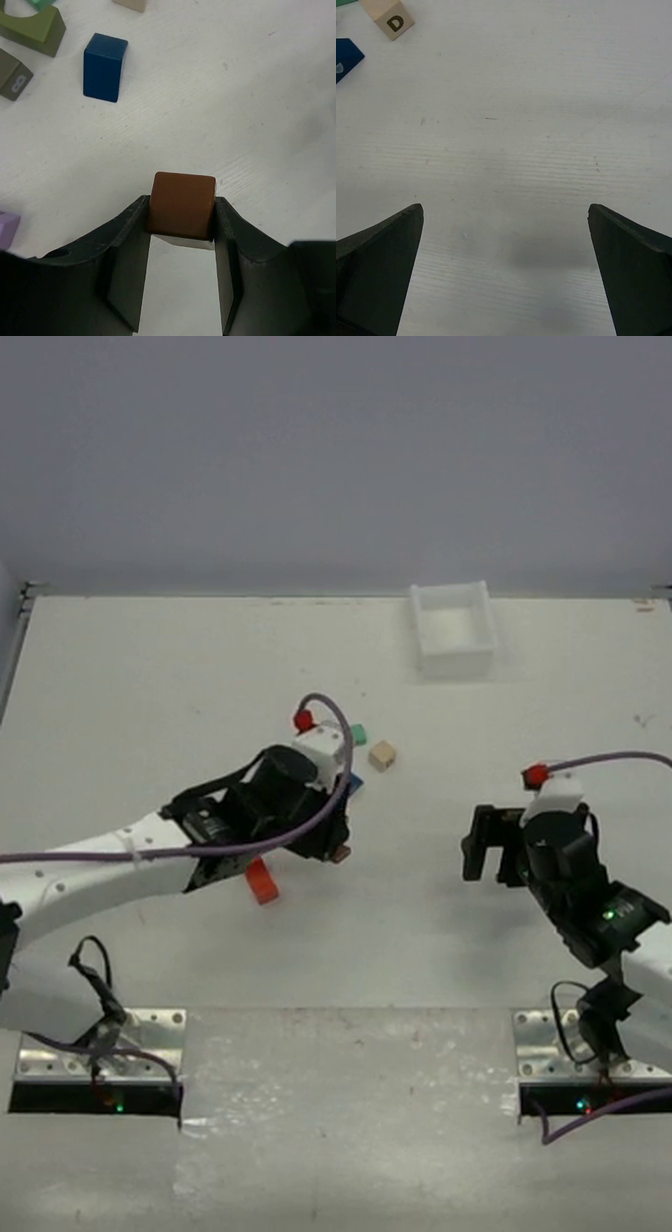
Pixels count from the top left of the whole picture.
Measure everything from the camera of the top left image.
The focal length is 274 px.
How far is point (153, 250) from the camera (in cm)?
25.2
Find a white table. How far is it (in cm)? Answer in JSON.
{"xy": [281, 119], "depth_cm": 28.3}
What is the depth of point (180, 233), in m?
0.131
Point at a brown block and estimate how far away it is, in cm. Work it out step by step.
Pixel: (183, 202)
Edge pixels: (149, 201), (214, 209)
Span in the image = √((214 - 149)² + (209 - 201)²) = 65 px
True span ≈ 3.2 cm
Depth = focal length · true span / span in the image = 274 · 3.2 / 65 = 13.5 cm
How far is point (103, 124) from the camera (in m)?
0.241
